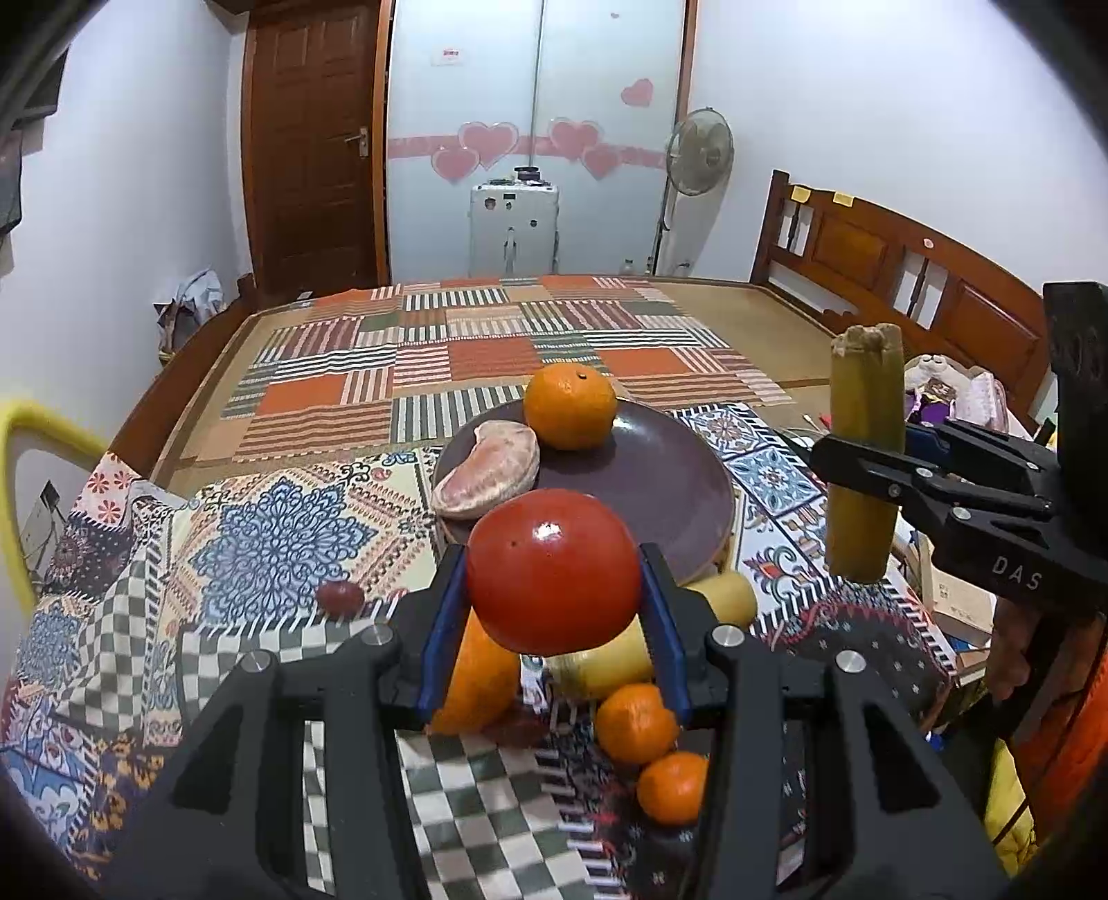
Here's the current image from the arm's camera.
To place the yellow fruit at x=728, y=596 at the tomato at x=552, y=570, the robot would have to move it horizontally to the left in the image.
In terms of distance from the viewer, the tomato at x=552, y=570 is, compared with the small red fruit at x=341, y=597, closer.
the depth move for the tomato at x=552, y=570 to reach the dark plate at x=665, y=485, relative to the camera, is farther
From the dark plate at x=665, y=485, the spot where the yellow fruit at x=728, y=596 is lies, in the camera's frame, 0.4 inches to the right, 1.8 inches down and 3.9 inches back.
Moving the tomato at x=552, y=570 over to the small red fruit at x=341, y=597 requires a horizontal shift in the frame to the left.
